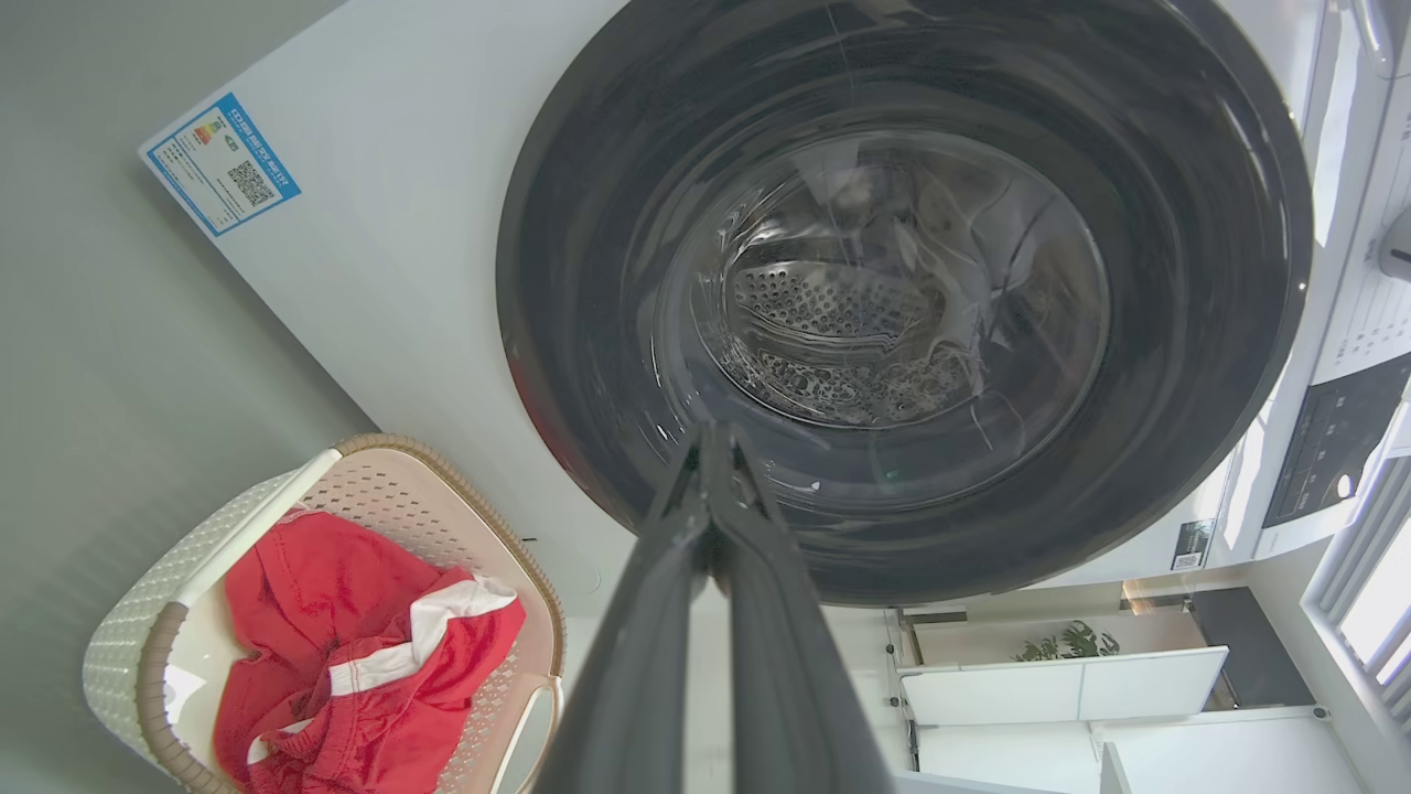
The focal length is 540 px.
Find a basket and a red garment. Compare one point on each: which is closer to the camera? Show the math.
Basket: pixel (139, 682), depth ≈ 25.1 cm
Red garment: pixel (335, 665), depth ≈ 39.7 cm
Compare the depths: 25.1 < 39.7
Answer: basket
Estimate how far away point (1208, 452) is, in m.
0.349
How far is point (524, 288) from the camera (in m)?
0.389
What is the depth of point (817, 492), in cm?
48.2
